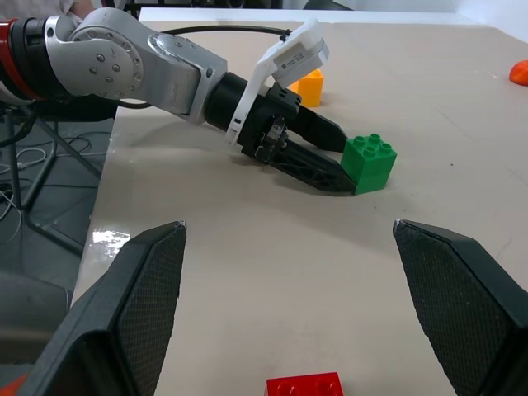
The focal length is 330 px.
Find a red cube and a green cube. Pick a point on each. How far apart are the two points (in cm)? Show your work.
Red cube: at (314, 384), depth ~ 13.2 cm
Green cube: at (369, 157), depth ~ 25.3 cm
Offset across the image ~ 12.4 cm
Depth offset = 25.3 - 13.2 = 12.1 cm
Total distance = sqrt(offset across the image**2 + depth offset**2) = sqrt(12.4**2 + 12.1**2) = 17.3 cm
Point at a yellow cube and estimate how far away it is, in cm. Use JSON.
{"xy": [308, 87], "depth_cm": 36.1}
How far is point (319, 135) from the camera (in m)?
0.313
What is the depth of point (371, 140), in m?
0.264
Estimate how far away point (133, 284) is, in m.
0.064
